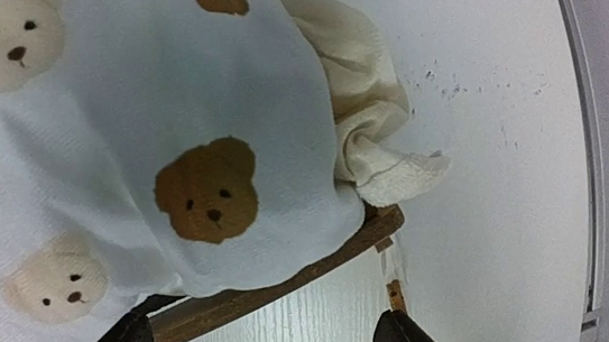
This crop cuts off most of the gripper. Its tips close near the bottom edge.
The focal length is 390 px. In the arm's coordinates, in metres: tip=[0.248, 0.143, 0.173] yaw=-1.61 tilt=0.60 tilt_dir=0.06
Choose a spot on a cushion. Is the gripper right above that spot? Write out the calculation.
Cushion: pixel (119, 92)
Spot straight below the gripper: (273, 289)
Error right in the picture ~ -0.043 m
Error up in the picture ~ 0.068 m
Picture right, in the arm's axes = (cos(yaw), sin(yaw)) = (cos(-1.61), sin(-1.61)) = (-0.039, -0.999)
Picture up, in the arm's axes = (-sin(yaw), cos(yaw)) = (0.999, -0.039)
Move = error right * picture right + error up * picture up = -0.043 * (-0.039, -0.999) + 0.068 * (0.999, -0.039) = (0.070, 0.040) m
New position = tip + move = (0.248, 0.143) + (0.070, 0.040) = (0.318, 0.183) m
Distance to move = sqrt(0.070**2 + 0.040**2) = 0.081 m
Lined up (within 0.02 m)? 0.081 >= 0.02, so no
